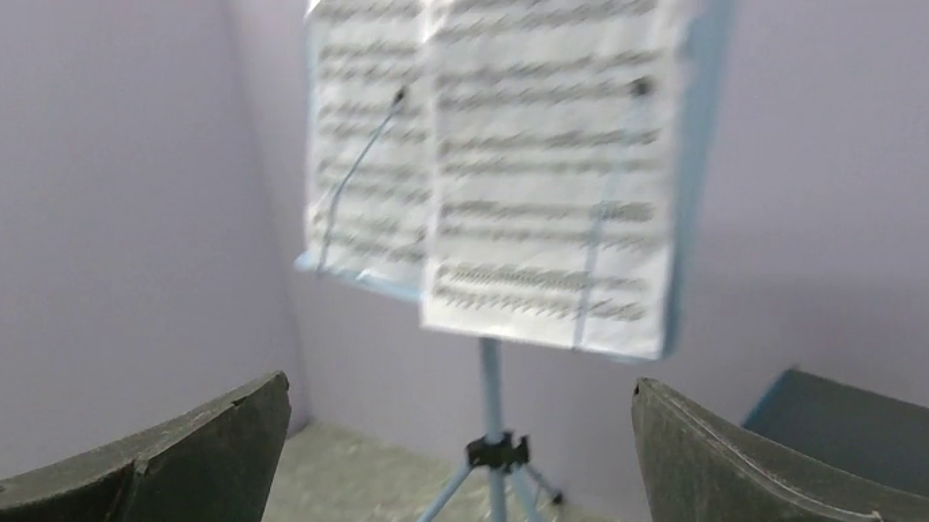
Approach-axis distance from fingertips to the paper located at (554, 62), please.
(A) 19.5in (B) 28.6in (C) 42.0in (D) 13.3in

D

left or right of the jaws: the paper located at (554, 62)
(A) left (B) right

B

